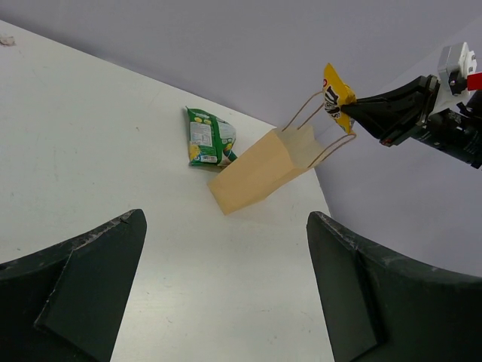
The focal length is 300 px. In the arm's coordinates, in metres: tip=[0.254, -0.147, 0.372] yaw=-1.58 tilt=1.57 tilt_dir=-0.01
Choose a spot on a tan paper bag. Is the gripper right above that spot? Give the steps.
Tan paper bag: at (288, 151)
Spot straight below the gripper: (60, 339)
Gap right in the image: about 0.222 m
Gap up in the image: about 0.296 m
Image right, in the arm's axes = (cos(yaw), sin(yaw)) = (cos(-1.58), sin(-1.58)) = (-0.009, -1.000)
Image up, in the arm's axes = (-sin(yaw), cos(yaw)) = (1.000, -0.009)
Move = gap right * image right + gap up * image up = 0.222 * (-0.009, -1.000) + 0.296 * (1.000, -0.009) = (0.294, -0.225) m
Goal = tip + move = (0.254, -0.147) + (0.294, -0.225) = (0.548, -0.372) m
Distance to move = sqrt(0.294^2 + (-0.225)^2) = 0.370 m
Lined up (within 0.02 m)? 0.370 >= 0.02, so no
